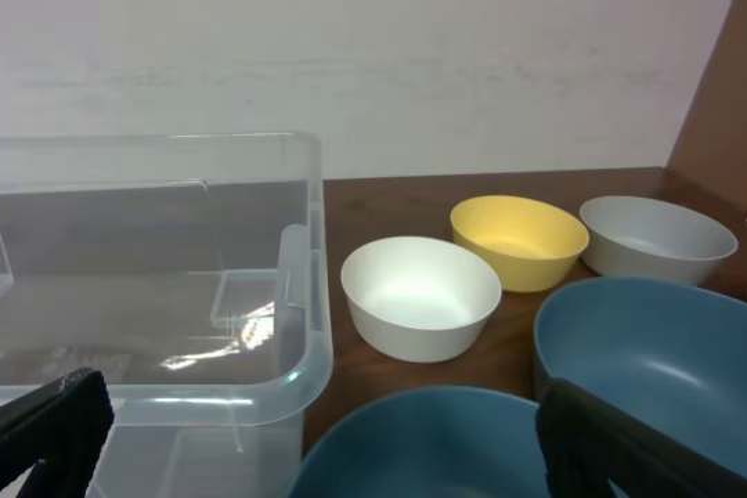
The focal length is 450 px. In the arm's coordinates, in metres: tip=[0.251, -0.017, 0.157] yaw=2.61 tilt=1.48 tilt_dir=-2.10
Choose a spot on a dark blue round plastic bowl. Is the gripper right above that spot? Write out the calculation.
Dark blue round plastic bowl: at (655, 340)
Where the gripper would land: below the picture
Error right in the picture ≈ 0.238 m
Error up in the picture ≈ 0.187 m
Picture right, in the arm's axes = (cos(yaw), sin(yaw)) = (cos(2.61), sin(2.61)) = (-0.862, 0.507)
Picture up, in the arm's axes = (-sin(yaw), cos(yaw)) = (-0.507, -0.862)
Move = error right × picture right + error up × picture up = 0.238 × (-0.862, 0.507) + 0.187 × (-0.507, -0.862) = (-0.300, -0.041) m
Goal = tip + move = (0.251, -0.017) + (-0.300, -0.041) = (-0.049, -0.058) m
Length of the move = √((-0.300)² + (-0.041)²) = 0.303 m
Lined up (within 0.02 m)? 0.303 ≥ 0.02, so no
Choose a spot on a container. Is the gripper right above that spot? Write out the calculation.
Container: at (529, 237)
Where the gripper would land: below the picture
Error right in the picture ≈ 0.207 m
Error up in the picture ≈ 0.341 m
Picture right, in the arm's axes = (cos(yaw), sin(yaw)) = (cos(2.61), sin(2.61)) = (-0.862, 0.507)
Picture up, in the arm's axes = (-sin(yaw), cos(yaw)) = (-0.507, -0.862)
Move = error right × picture right + error up × picture up = 0.207 × (-0.862, 0.507) + 0.341 × (-0.507, -0.862) = (-0.351, -0.189) m
Goal = tip + move = (0.251, -0.017) + (-0.351, -0.189) = (-0.100, -0.206) m
Length of the move = √((-0.351)² + (-0.189)²) = 0.399 m
Lined up (within 0.02 m)? 0.399 ≥ 0.02, so no
